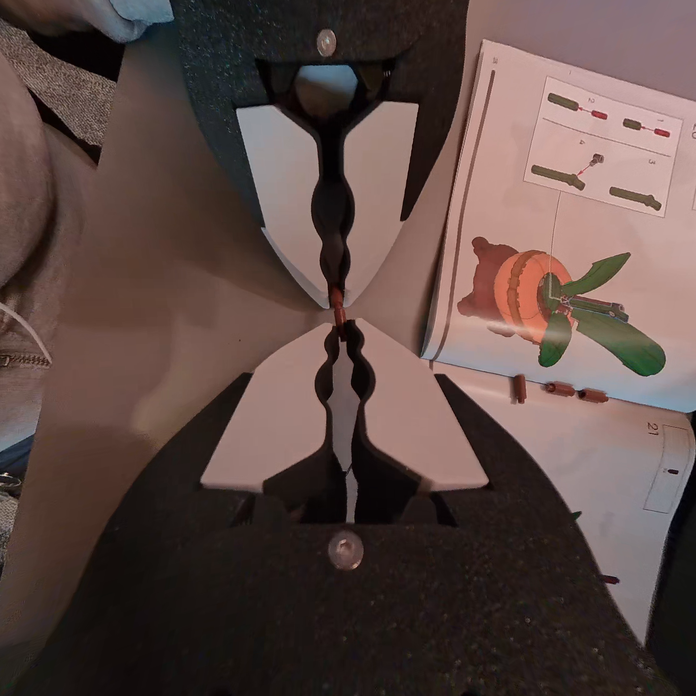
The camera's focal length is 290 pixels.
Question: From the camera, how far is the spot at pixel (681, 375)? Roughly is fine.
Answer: 17cm

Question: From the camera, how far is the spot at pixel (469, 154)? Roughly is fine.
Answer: 18cm

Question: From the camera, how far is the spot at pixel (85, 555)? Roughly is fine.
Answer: 16cm

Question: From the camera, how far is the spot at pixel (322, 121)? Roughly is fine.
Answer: 14cm

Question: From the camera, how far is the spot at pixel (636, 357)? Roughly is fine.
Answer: 17cm

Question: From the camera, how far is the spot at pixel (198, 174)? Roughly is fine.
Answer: 17cm

